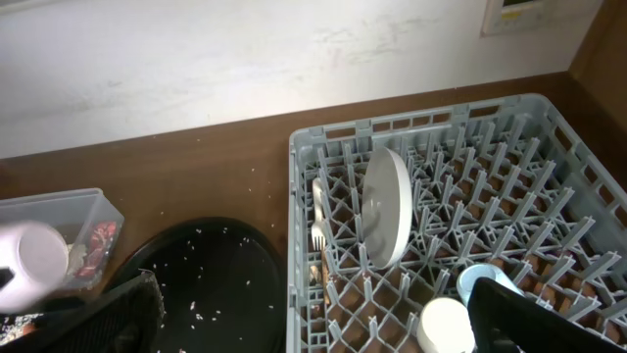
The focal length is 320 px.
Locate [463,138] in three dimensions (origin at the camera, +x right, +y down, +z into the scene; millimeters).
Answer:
(319, -77, 660)

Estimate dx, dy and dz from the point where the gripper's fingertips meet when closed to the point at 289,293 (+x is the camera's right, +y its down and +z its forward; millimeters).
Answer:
(-29, 128, 346)

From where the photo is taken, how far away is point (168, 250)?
64.0 cm

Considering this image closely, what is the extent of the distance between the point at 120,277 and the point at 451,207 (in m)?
0.64

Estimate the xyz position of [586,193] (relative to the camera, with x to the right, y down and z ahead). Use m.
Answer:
(0.447, 0.029, 0.510)

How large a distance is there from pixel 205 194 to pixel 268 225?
187 millimetres

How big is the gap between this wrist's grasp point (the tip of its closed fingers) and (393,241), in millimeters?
364

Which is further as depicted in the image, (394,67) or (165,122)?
(165,122)

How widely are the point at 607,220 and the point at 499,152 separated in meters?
0.19

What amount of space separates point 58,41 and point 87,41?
2.54 inches

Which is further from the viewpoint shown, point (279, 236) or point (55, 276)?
point (279, 236)

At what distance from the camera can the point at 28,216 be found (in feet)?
2.35

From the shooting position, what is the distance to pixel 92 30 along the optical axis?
26.91 inches

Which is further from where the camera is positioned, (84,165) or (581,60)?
(84,165)

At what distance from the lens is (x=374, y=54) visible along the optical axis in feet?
2.41

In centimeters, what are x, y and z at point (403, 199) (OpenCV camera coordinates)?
(11.9, 3.0, 40.7)

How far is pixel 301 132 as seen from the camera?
64.9 centimetres

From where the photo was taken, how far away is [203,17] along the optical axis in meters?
0.67

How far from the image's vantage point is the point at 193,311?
0.55 m

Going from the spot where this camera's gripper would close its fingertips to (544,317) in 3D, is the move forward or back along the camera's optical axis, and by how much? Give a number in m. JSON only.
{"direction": "back", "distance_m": 0.027}

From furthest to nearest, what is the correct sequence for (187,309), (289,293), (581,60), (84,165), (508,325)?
(84,165)
(581,60)
(187,309)
(289,293)
(508,325)

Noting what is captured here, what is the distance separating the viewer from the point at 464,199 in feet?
1.92

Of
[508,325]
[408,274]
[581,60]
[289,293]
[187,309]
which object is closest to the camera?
[508,325]

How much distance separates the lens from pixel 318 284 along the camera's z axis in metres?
0.53

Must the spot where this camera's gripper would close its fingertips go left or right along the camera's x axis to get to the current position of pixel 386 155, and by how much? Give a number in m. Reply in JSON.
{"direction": "right", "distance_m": 0.114}

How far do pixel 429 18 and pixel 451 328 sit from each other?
1.987 ft

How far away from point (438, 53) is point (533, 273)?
0.50m
